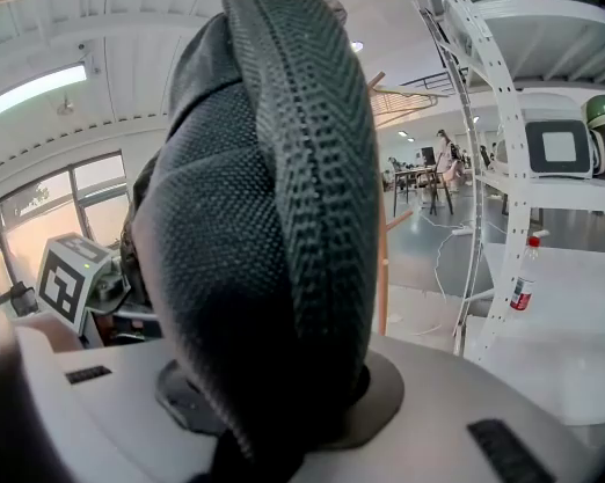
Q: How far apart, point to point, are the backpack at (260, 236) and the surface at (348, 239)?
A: 1.0 in.
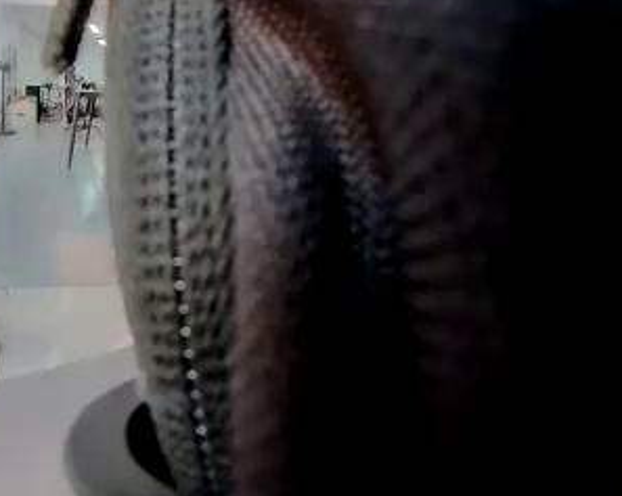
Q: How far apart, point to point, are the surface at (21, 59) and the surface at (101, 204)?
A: 159.6 in.
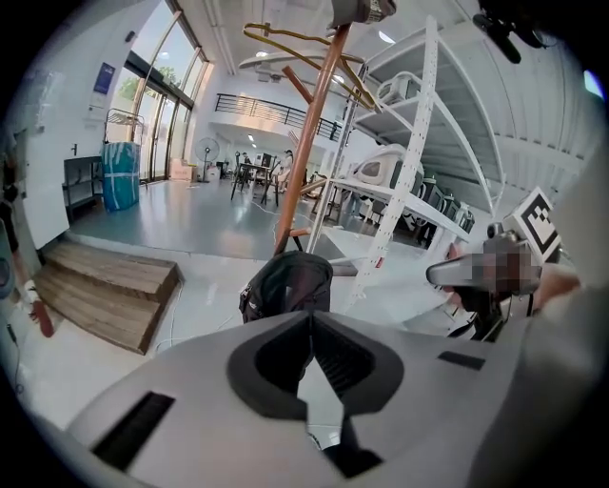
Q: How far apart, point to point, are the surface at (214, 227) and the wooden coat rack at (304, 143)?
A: 61.0 in.
